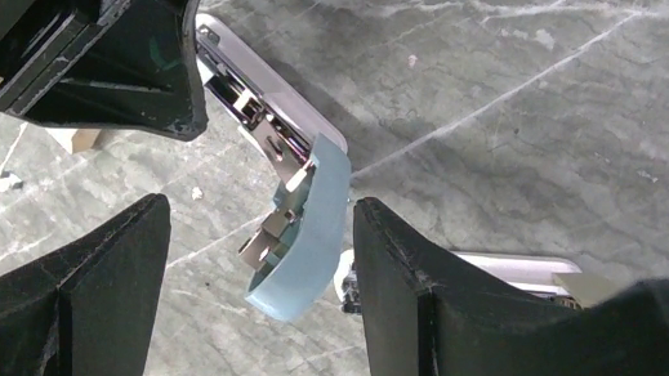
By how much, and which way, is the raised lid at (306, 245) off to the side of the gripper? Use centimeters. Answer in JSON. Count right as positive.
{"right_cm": 1.3}
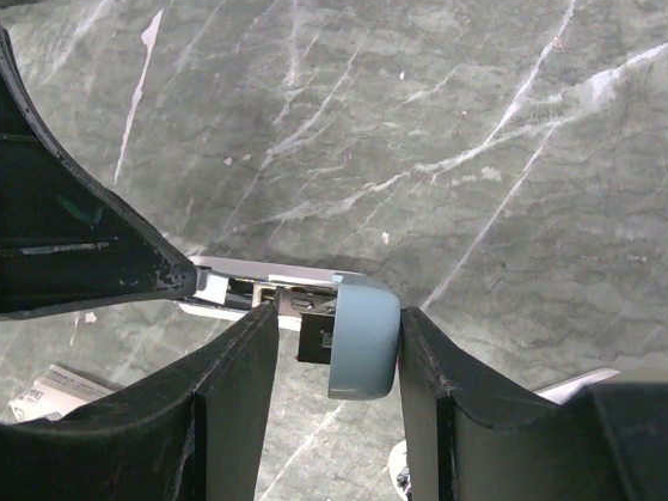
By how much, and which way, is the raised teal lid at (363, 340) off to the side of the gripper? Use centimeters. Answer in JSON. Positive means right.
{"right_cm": 0.8}
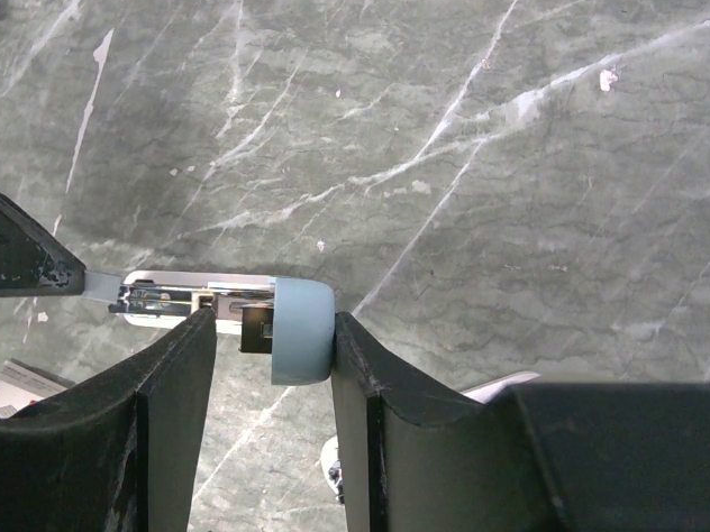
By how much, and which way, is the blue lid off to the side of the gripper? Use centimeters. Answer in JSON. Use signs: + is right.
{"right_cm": 0.9}
